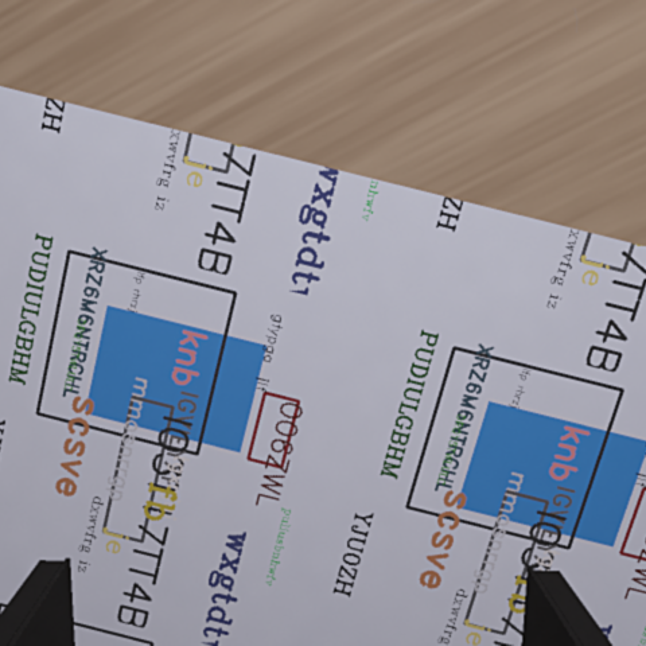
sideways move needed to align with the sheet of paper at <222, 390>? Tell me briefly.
I'd say 2.0cm to the left.
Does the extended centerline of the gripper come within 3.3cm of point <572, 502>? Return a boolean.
false
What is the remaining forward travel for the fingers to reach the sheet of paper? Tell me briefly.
Something like 7.2cm.
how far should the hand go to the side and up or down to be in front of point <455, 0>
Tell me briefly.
Jog 3.7cm to the right and 11.3cm up.
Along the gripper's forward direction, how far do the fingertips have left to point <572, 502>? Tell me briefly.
7.0cm from the fingertips.
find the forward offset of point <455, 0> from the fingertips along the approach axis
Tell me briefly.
About 7.4cm, forward only.
